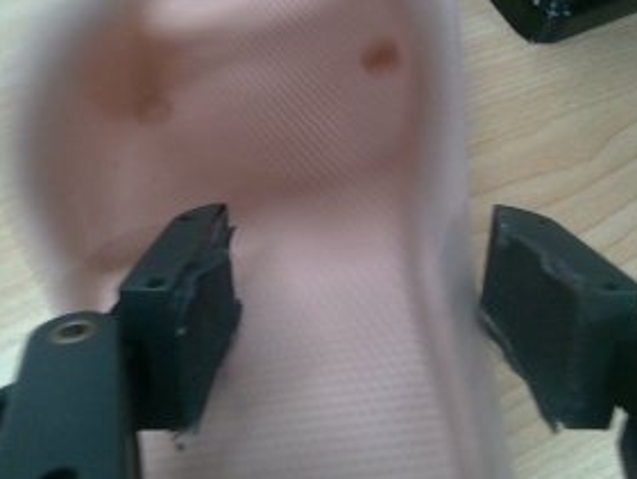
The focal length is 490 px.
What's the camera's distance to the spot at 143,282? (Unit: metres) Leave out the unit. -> 0.08
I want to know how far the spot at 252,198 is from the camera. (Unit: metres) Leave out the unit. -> 0.15
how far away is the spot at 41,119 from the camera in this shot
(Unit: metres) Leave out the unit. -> 0.16
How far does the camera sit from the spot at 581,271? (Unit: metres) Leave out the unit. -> 0.08
